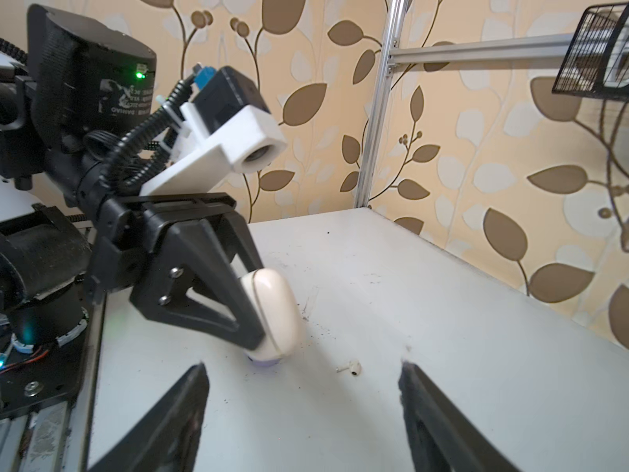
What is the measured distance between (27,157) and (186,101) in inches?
5.30

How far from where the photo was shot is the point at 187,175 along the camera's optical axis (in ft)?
0.514

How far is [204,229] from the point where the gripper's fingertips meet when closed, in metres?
0.104

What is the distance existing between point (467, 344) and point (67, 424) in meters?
0.503

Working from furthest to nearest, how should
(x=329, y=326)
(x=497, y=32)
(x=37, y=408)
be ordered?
(x=497, y=32)
(x=329, y=326)
(x=37, y=408)

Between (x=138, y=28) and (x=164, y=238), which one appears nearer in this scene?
(x=164, y=238)

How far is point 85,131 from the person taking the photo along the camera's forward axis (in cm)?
16.3

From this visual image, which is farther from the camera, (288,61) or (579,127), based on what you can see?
(288,61)

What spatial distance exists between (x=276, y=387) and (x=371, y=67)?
0.807m

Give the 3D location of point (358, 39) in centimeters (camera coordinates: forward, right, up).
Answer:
(71.6, 11.9, 50.5)

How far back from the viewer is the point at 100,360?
0.314 meters

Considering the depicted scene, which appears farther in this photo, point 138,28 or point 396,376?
point 138,28

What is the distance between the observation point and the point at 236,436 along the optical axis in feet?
0.872

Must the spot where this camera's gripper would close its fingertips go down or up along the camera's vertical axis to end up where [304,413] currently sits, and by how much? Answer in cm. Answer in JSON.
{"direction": "down", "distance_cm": 13.4}

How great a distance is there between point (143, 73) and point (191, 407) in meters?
0.187

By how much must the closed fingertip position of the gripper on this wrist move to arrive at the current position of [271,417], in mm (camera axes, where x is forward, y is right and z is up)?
(190, -42, -134)

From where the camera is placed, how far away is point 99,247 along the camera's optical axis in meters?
0.141

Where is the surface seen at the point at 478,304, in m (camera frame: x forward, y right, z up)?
(0.511, 0.303, -0.118)

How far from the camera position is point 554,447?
303 millimetres

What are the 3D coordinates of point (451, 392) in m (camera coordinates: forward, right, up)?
(0.342, 0.169, -0.182)

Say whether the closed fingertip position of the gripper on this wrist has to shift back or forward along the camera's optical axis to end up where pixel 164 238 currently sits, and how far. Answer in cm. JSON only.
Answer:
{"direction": "forward", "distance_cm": 5.1}

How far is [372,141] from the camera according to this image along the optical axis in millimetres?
858

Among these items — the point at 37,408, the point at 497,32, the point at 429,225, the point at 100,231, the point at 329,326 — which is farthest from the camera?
the point at 429,225

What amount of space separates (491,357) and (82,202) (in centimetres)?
50.7

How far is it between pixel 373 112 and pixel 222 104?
783mm

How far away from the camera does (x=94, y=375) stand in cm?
29.8

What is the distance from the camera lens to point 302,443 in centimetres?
27.0
